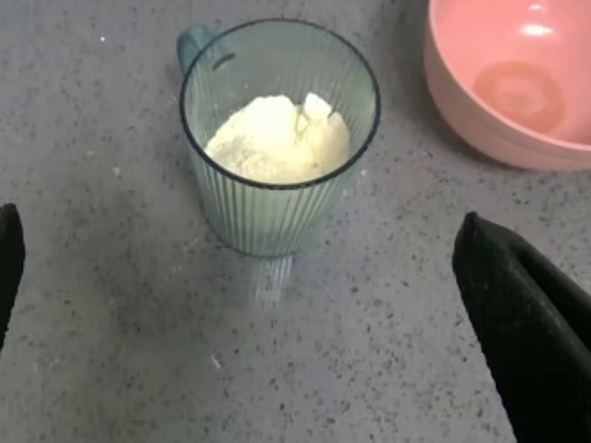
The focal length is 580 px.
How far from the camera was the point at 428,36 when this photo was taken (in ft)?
1.053

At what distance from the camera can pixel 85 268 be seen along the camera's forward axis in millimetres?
322

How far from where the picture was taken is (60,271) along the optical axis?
1.047 feet

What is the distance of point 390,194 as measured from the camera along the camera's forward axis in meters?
0.359

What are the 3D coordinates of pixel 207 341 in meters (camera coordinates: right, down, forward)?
(-0.049, 0.066, 0.314)

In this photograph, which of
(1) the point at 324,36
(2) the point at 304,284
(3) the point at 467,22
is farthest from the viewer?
(3) the point at 467,22

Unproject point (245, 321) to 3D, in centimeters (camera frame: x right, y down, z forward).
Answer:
(-2.9, 5.6, 32.0)

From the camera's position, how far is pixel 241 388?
1.004 ft

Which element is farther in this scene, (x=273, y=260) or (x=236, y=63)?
(x=273, y=260)

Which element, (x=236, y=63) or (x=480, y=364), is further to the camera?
(x=480, y=364)

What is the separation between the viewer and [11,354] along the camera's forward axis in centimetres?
29.8

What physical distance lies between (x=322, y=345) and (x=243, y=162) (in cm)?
10.8

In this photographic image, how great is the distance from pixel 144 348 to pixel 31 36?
233mm

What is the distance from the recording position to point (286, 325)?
1.057ft

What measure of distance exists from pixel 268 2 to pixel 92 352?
0.858ft

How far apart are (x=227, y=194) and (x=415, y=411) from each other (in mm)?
155

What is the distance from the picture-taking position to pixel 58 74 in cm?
37.0

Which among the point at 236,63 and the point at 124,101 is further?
the point at 124,101

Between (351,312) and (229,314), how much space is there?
67mm

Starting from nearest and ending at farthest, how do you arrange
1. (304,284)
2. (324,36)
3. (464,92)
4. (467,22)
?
1. (324,36)
2. (464,92)
3. (304,284)
4. (467,22)

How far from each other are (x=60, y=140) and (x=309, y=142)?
0.163m

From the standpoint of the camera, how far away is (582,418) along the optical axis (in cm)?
8.9

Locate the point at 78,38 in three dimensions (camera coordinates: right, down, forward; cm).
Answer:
(-14.8, -12.6, 38.2)
